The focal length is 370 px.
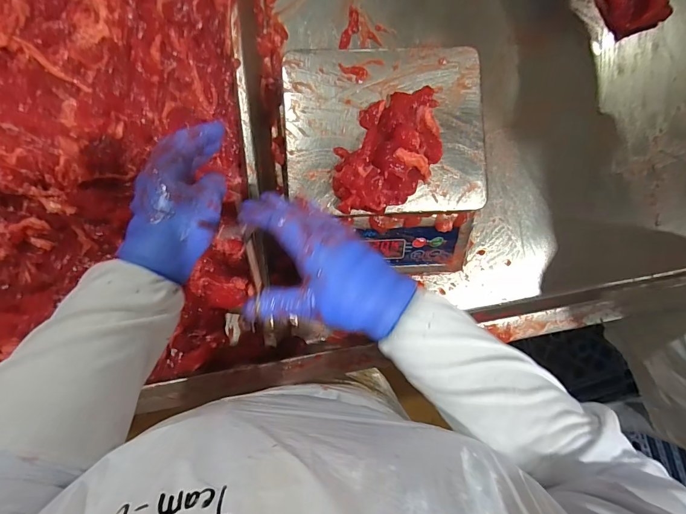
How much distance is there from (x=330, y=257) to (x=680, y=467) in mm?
1435

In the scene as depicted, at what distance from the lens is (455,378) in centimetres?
31.0

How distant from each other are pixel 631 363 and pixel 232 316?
85.9cm

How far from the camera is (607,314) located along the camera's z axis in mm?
517

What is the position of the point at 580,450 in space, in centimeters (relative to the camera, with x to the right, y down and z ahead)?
(17.2, 14.1, 26.9)

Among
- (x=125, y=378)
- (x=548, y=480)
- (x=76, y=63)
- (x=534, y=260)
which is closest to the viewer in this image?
(x=548, y=480)

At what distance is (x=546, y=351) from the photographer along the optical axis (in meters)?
1.10

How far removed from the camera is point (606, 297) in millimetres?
523

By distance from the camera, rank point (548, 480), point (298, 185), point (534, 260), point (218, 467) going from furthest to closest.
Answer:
point (534, 260), point (298, 185), point (548, 480), point (218, 467)

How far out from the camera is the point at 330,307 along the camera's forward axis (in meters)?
0.33

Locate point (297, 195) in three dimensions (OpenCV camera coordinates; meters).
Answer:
(-0.050, -0.068, 0.407)

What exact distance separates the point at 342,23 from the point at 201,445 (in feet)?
1.89

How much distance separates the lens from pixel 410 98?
0.40 meters

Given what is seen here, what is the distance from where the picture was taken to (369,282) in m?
0.34

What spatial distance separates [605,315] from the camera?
0.52 m

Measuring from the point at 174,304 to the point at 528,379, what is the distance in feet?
1.01

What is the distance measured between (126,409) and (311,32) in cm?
53.8

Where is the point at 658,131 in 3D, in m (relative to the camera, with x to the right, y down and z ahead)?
(0.484, -0.193, 0.570)

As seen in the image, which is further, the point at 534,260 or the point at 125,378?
the point at 534,260

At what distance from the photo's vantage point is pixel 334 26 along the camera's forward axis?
21.70 inches

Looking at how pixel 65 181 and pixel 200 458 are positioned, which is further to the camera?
pixel 65 181

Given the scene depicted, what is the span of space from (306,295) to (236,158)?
0.26m

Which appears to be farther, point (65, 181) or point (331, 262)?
point (65, 181)
